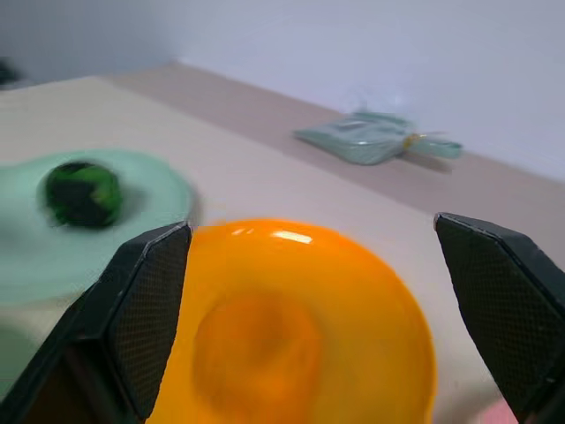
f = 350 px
[request] Which is the more faraway one, the spot at pixel column 275, row 411 or the pale green packet near column 374, row 140? Answer in a sentence.
[reply] The pale green packet near column 374, row 140 is further.
[request] Is the spot at pixel column 216, row 394 farther from the camera than the spot at pixel column 515, row 364?
[reply] Yes
[request] How far does the camera sit from the spot at pixel column 109, row 238? Tell me briefly.
[reply] Roughly 29.1 centimetres from the viewpoint.
[request] Depth reading at the spot at pixel column 125, row 371? Tell me briefly.
[reply] Roughly 6.1 centimetres from the viewpoint.
